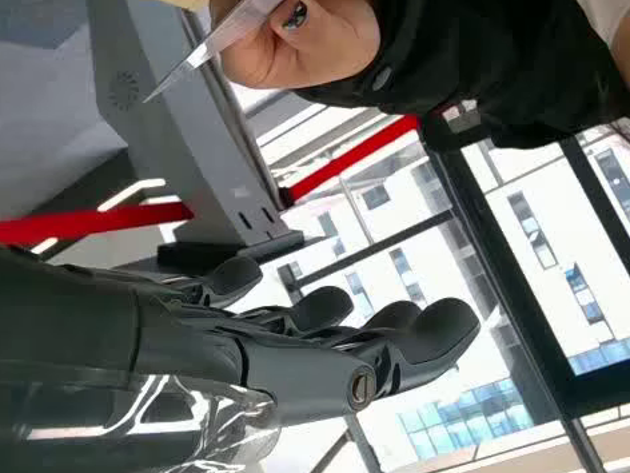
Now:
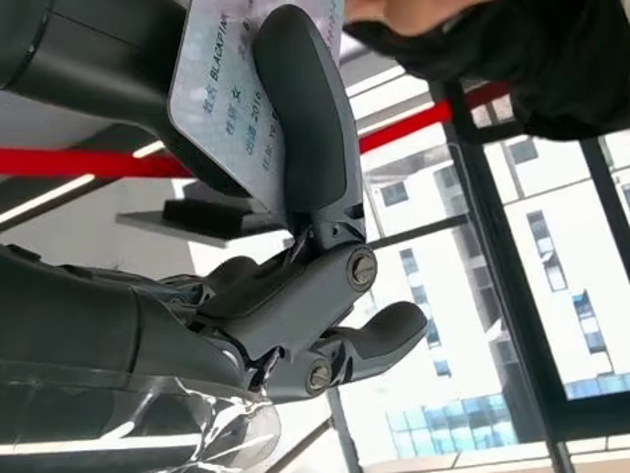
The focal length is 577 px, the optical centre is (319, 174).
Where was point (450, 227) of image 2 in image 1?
[436, 225]
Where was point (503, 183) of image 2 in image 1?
[482, 174]
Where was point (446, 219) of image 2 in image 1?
[431, 218]
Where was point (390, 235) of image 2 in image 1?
[379, 241]
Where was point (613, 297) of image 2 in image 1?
[602, 266]
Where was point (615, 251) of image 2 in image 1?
[598, 222]
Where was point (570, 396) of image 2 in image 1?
[577, 371]
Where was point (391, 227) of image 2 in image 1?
[378, 231]
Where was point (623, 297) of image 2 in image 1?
[612, 264]
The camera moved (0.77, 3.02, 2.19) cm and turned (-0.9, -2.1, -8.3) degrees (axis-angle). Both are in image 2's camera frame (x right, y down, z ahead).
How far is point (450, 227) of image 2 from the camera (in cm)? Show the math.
Match in image 1: (436, 225)
Lens distortion: small
Corrected for the turn = (436, 225) rotated by (0.9, 2.1, 8.3) degrees = (450, 234)
Shift in y = 234 - 227 = 7 px, too small to triangulate
Depth by eye: about 363.2 cm
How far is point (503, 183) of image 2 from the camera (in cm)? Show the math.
Match in image 1: (482, 174)
Lens distortion: small
Corrected for the turn = (482, 174) rotated by (0.9, 2.1, 8.3) degrees = (504, 190)
Shift in y = 190 - 183 = 7 px, too small to triangulate
Depth by eye: about 350.1 cm
